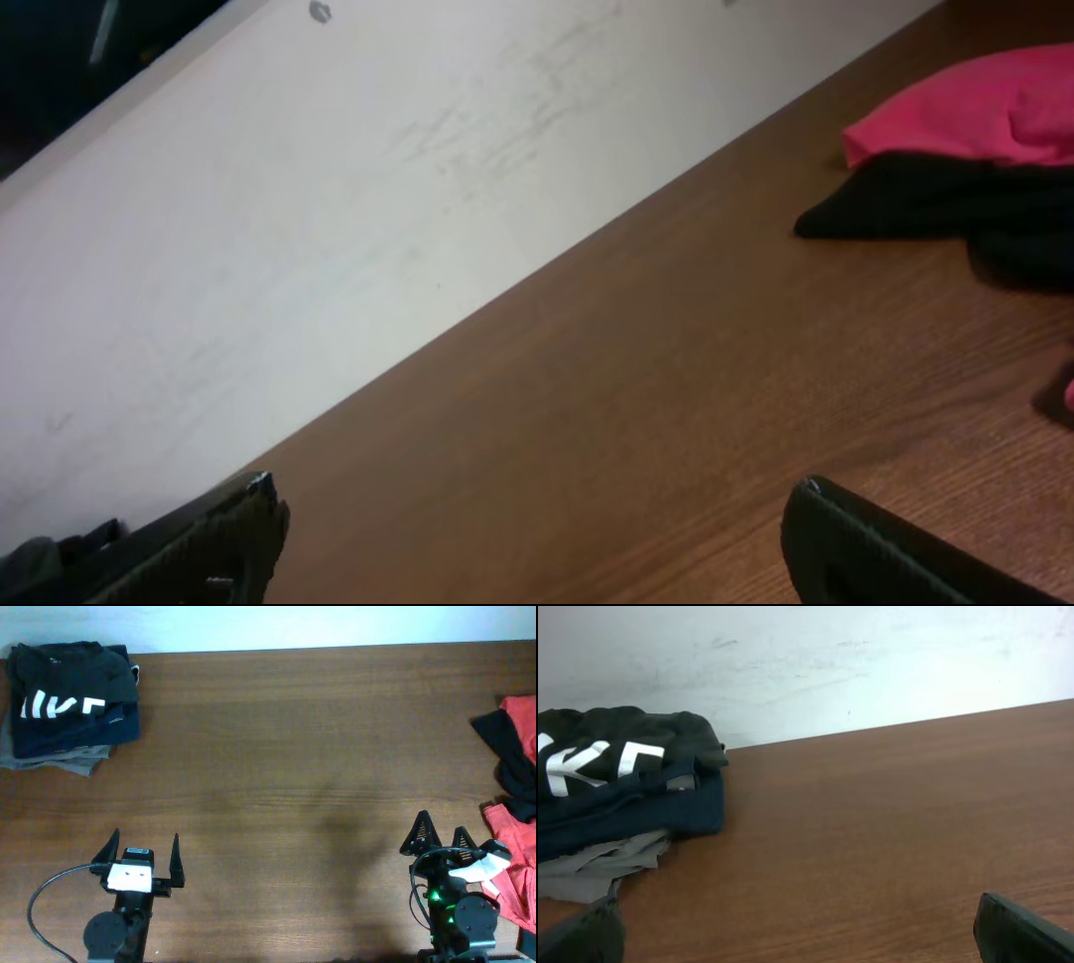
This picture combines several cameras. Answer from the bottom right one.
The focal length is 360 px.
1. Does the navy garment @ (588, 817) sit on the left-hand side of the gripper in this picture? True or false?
true
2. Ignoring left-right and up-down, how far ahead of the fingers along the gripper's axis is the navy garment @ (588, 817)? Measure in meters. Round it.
0.23
